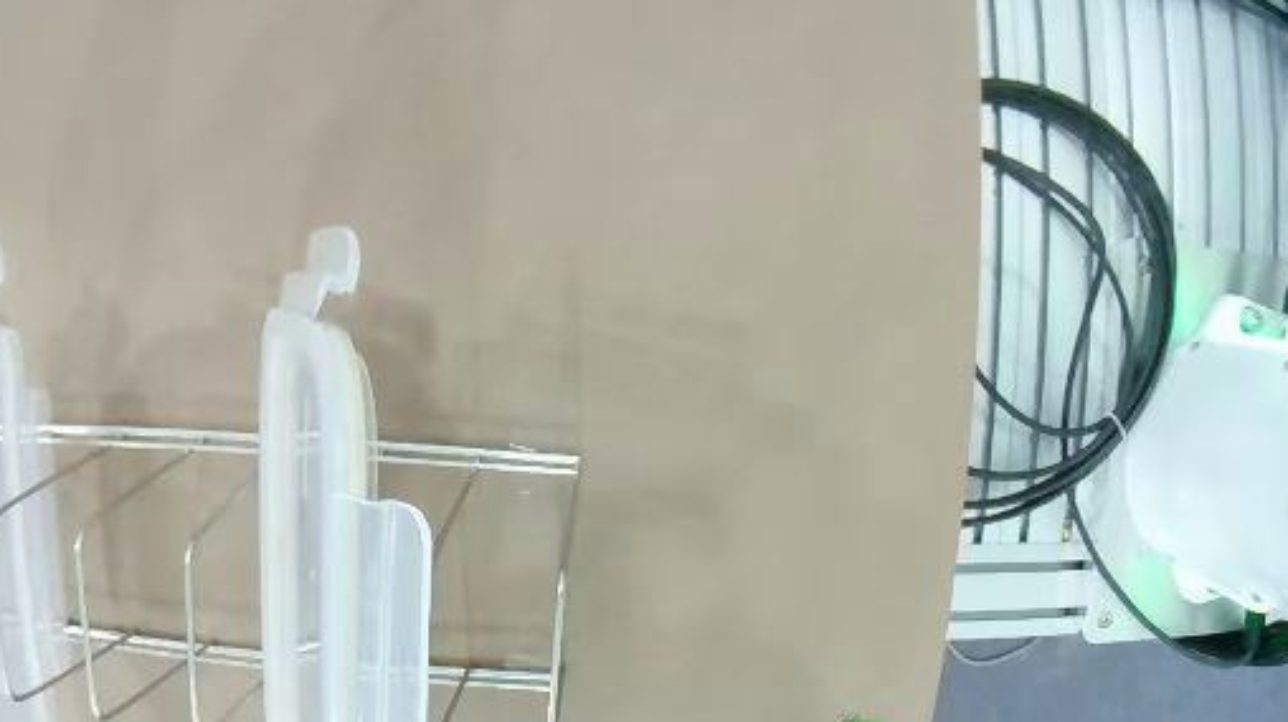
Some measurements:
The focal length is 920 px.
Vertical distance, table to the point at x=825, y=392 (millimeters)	0
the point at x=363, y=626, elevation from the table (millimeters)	151
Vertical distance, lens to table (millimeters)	333
